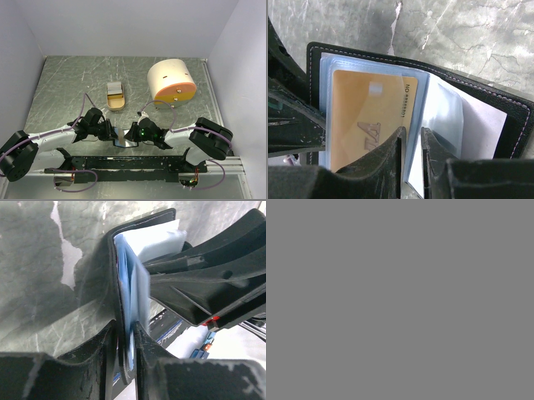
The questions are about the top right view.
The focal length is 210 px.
Operator question: is the yellow-orange plastic credit card at (x=363, y=108) to the gripper's left in this view? True or false?
True
i need the depth for the yellow-orange plastic credit card at (x=363, y=108)
13.4 centimeters
